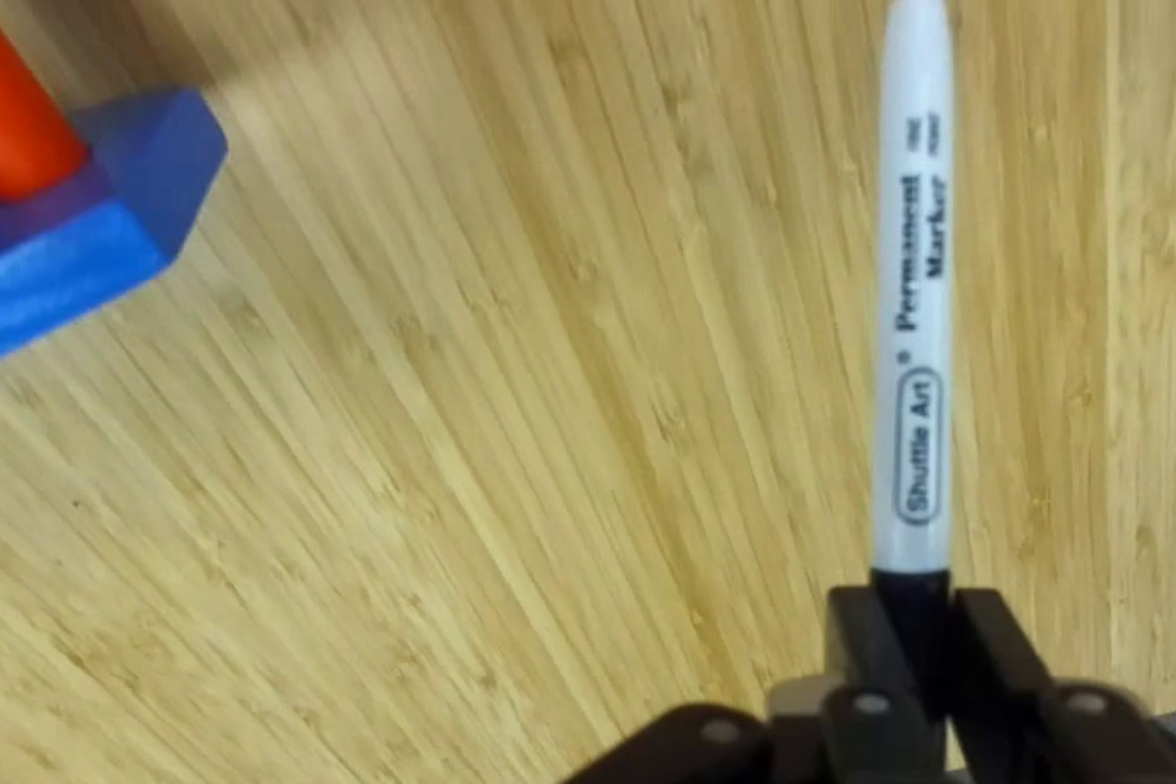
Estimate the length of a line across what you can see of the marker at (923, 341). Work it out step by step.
Actual size ≈ 1.0 cm
Endpoints: (878, 341), (949, 341)
Apparent size = 949 - 878 = 71 px
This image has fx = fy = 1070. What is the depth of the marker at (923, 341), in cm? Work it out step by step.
Distance from the camera = focal length · actual size / apparent size = 1070 · 1.0 / 71 = 15.1 cm
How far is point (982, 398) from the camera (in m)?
0.357
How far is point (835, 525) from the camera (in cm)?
38.5
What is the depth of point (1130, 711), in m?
0.127
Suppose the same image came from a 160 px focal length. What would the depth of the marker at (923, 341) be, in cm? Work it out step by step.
Distance from the camera = focal length · actual size / apparent size = 160 · 1.0 / 71 = 2.3 cm
